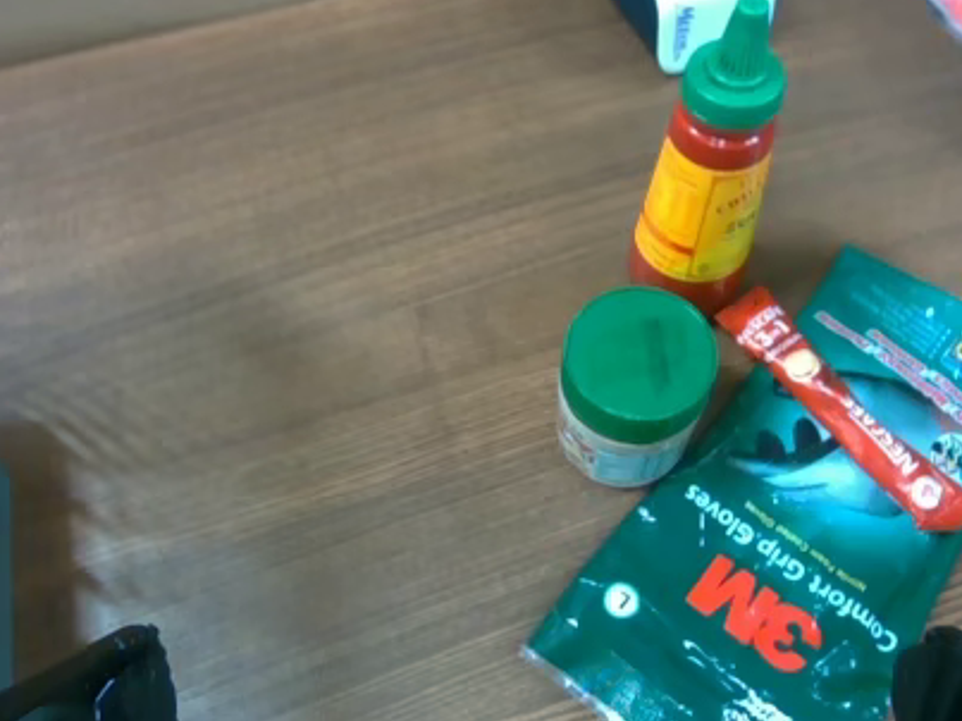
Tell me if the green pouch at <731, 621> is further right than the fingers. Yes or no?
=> yes
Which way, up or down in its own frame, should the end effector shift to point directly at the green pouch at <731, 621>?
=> down
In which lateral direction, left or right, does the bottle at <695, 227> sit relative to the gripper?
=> right
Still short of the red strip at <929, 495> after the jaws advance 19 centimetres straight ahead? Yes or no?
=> yes
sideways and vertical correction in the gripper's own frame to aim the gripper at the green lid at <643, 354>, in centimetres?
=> right by 4, then down by 6
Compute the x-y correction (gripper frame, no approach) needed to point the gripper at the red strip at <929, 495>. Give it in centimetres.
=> right by 18, then down by 13
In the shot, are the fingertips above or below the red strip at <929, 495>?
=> below
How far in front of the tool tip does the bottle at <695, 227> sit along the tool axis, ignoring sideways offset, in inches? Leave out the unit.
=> 11
